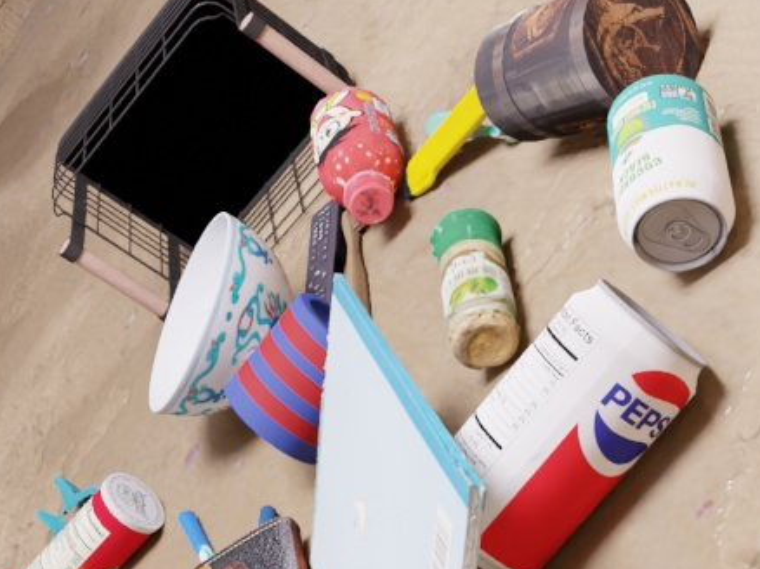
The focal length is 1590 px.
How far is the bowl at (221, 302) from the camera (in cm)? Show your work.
Opposite edges: (252, 230), (153, 413)
Actual span ≈ 14.3 cm
Span in the image = √((252 − 153)² + (413 − 230)²) = 208 px
Depth = focal length × actual span ÷ span in the image = 1590 × 14.3 ÷ 208 = 109.3 cm
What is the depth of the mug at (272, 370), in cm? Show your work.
Opposite edges: (309, 291), (293, 459)
Actual span ≈ 10.5 cm
Span in the image = √((309 − 293)² + (459 − 291)²) = 169 px
Depth = focal length × actual span ÷ span in the image = 1590 × 10.5 ÷ 169 = 98.8 cm
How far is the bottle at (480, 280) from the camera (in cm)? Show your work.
Opposite edges: (461, 208), (492, 370)
Actual span ≈ 9.3 cm
Span in the image = √((492 − 461)² + (370 − 208)²) = 165 px
Depth = focal length × actual span ÷ span in the image = 1590 × 9.3 ÷ 165 = 89.6 cm
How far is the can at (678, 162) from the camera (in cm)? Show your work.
Opposite edges: (651, 75), (687, 271)
Actual span ≈ 9.8 cm
Span in the image = √((687 − 651)² + (271 − 75)²) = 199 px
Depth = focal length × actual span ÷ span in the image = 1590 × 9.8 ÷ 199 = 78.3 cm
